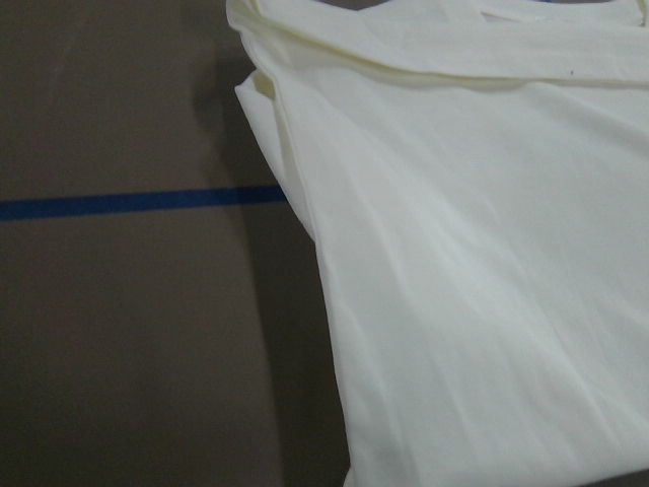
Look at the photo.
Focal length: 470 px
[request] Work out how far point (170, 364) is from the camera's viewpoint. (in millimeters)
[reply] 204 millimetres.
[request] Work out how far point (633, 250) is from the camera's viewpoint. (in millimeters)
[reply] 273 millimetres.
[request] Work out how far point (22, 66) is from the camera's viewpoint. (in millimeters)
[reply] 241 millimetres.
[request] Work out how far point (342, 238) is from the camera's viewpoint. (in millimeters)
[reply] 229 millimetres.
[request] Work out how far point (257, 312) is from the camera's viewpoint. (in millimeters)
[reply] 220 millimetres.
